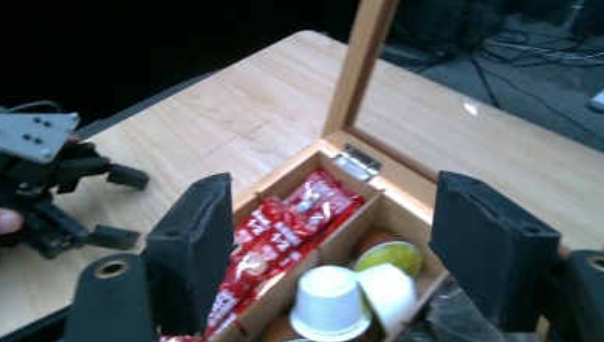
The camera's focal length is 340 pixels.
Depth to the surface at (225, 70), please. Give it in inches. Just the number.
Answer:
21.1
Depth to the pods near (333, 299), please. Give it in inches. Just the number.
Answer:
8.1
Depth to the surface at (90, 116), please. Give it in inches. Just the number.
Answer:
42.5
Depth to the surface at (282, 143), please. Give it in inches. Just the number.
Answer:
16.1
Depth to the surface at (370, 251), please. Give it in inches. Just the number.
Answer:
9.6
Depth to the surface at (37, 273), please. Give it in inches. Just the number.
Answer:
12.7
